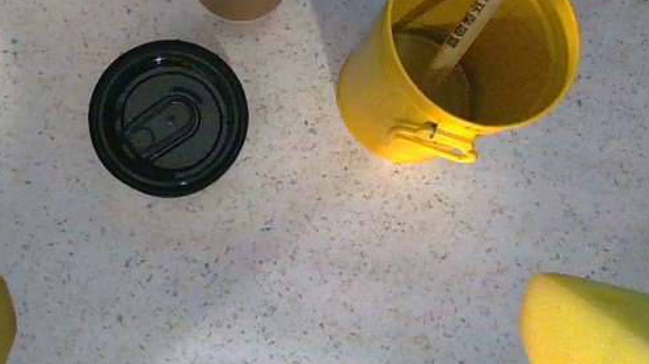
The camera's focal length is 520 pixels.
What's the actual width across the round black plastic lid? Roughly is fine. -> 0.09 m
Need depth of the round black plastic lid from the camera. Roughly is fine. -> 0.31 m
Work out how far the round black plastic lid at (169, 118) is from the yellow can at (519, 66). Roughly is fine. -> 0.20 m
